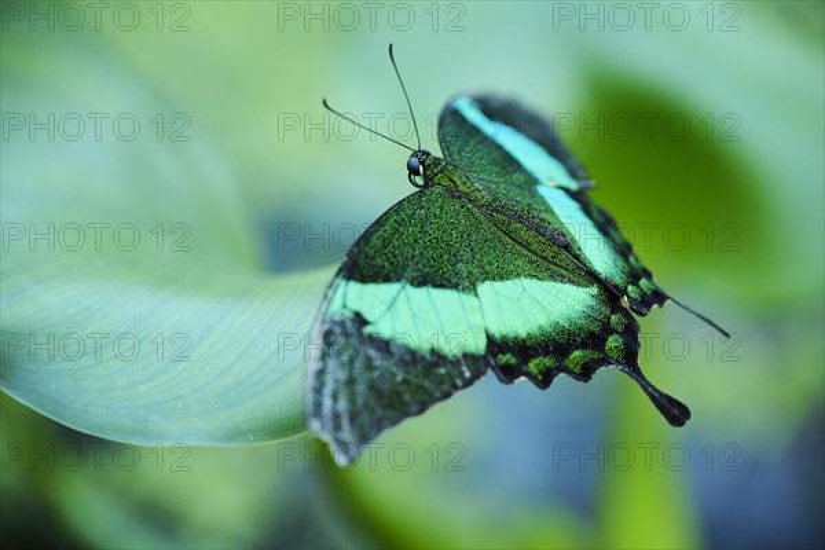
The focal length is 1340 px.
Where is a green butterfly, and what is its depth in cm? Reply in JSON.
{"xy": [476, 281], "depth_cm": 20.4}
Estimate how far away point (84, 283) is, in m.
0.202
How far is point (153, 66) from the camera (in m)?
0.263
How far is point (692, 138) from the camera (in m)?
0.259
